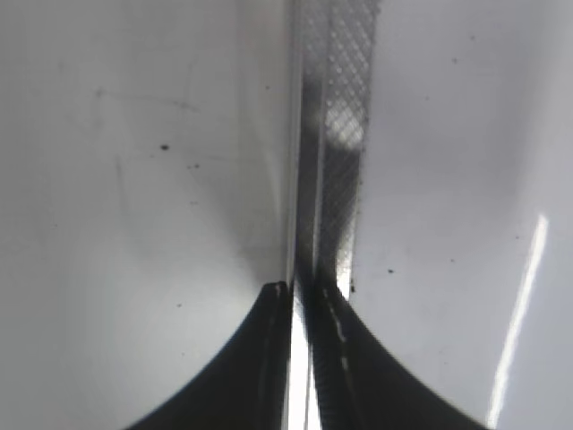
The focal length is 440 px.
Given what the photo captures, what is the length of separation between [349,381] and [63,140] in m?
0.080

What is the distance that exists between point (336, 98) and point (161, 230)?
0.176 ft

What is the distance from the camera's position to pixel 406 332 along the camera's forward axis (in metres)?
0.125

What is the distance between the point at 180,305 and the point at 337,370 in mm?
55

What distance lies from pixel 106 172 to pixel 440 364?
107mm

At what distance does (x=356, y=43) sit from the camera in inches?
3.71

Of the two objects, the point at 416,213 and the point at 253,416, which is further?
the point at 416,213

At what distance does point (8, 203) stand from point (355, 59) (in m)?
0.088

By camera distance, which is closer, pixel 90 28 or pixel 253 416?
pixel 253 416

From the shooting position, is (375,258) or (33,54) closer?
(33,54)

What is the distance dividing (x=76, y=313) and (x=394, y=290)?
84 mm

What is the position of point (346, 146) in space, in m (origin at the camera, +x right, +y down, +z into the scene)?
(0.014, -0.013, 0.103)

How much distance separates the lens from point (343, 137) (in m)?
0.103

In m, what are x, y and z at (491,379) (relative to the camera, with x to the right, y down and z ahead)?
(0.062, 0.054, 0.135)

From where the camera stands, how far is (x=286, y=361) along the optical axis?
4.39 inches

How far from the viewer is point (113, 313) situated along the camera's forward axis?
0.390 ft

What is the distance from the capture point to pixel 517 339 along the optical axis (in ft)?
0.425

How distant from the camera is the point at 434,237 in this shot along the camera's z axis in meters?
0.115

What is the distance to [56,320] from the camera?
0.117m

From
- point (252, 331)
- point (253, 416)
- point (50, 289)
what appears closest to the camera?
point (253, 416)

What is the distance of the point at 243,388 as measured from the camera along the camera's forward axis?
7.2 centimetres

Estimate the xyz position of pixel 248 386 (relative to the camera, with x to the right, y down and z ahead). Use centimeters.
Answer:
(-0.6, 3.1, 7.3)

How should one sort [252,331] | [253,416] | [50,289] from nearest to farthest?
[253,416], [252,331], [50,289]
